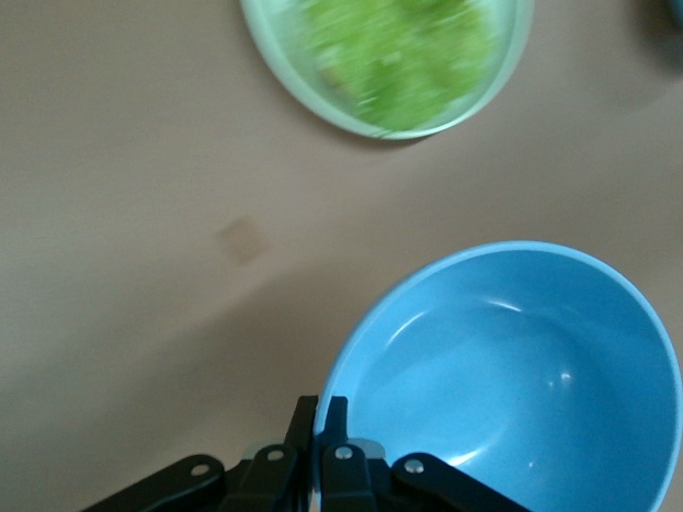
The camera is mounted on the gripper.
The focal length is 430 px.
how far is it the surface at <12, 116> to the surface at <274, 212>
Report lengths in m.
0.164
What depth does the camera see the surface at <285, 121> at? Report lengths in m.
0.296
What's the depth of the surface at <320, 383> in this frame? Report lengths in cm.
32.9
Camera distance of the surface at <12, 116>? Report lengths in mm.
254
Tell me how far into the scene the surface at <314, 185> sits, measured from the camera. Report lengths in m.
0.307
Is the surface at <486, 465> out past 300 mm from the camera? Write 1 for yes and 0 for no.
0
